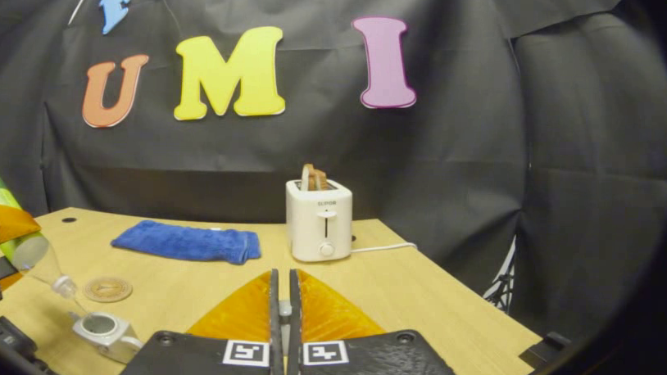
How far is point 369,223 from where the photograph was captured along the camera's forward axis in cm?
81.9

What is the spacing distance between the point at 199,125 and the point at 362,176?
0.52m

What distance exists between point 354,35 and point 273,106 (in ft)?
1.12

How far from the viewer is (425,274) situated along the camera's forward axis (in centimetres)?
48.1

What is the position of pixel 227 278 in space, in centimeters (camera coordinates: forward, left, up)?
(45.2, 19.0, -19.8)

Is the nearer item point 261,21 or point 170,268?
point 170,268

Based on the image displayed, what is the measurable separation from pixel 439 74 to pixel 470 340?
0.71 metres

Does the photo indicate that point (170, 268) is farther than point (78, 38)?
No

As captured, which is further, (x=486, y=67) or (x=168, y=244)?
(x=486, y=67)

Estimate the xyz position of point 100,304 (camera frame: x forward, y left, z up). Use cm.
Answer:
(26.8, 35.3, -22.7)

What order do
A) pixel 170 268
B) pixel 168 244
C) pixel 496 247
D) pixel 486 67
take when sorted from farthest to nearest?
pixel 496 247, pixel 486 67, pixel 168 244, pixel 170 268

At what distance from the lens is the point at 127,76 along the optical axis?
0.68 meters

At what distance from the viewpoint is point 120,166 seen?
0.73m

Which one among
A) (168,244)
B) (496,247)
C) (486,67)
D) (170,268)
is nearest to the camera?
(170,268)

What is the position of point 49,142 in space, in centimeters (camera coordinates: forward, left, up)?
(64.8, 119.6, 20.6)

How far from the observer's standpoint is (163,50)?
681 millimetres

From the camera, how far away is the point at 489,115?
2.158 ft

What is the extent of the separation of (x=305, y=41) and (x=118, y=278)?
0.83m

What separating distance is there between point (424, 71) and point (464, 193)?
40.1cm

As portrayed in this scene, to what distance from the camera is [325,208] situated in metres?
0.52

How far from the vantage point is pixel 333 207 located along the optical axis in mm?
520

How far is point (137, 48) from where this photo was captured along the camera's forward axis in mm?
662

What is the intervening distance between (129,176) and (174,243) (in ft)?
1.39
